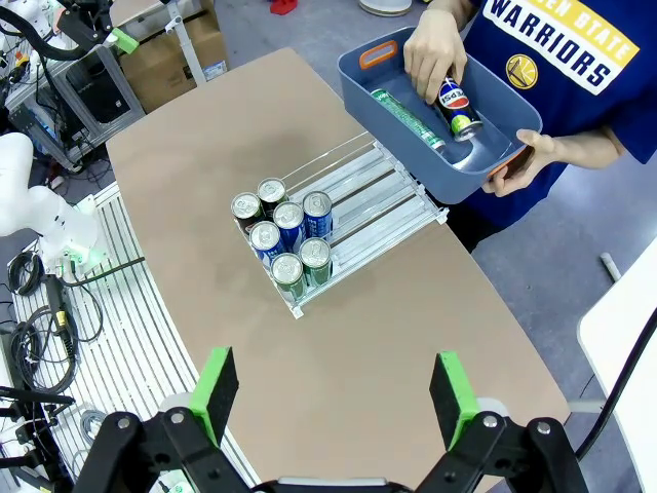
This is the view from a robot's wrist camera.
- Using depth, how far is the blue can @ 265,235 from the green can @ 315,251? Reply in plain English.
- Close to 8.8 centimeters.
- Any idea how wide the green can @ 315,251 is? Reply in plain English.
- Best guess: 4.5 centimeters.
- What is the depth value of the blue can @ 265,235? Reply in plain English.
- Estimated at 60.6 centimeters.
